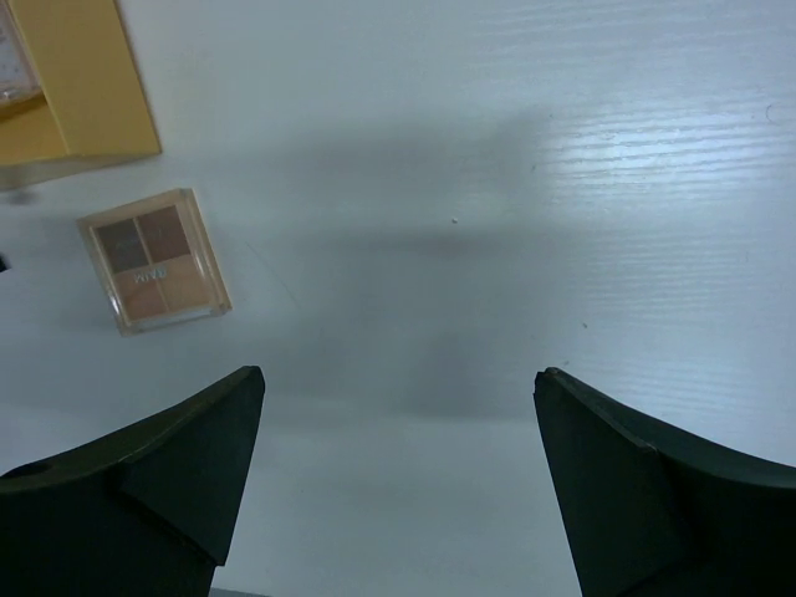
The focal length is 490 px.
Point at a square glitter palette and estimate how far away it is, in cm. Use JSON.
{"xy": [147, 245], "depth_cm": 25.9}
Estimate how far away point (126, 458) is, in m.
0.079
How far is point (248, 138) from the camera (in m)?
0.234
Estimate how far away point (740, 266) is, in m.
0.203
